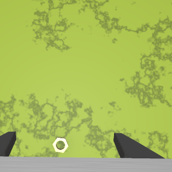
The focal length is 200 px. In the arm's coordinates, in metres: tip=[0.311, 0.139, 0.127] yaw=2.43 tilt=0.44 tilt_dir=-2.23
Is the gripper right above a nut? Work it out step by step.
Nut: pixel (57, 148)
Where the gripper would land: (66, 132)
Error right in the picture: about -0.008 m
Error up in the picture: about -0.015 m
Picture right, in the arm's axes = (cos(yaw), sin(yaw)) = (cos(2.43), sin(2.43)) = (-0.757, 0.653)
Picture up, in the arm's axes = (-sin(yaw), cos(yaw)) = (-0.653, -0.757)
Move = error right * picture right + error up * picture up = -0.008 * (-0.757, 0.653) + (-0.015) * (-0.653, -0.757) = (0.016, 0.006) m
Target = tip + move = (0.311, 0.139) + (0.016, 0.006) = (0.327, 0.145) m
Length of the move = sqrt(0.016^2 + 0.006^2) = 0.017 m
Lined up (within 0.02 m)? 0.017 < 0.02, so yes
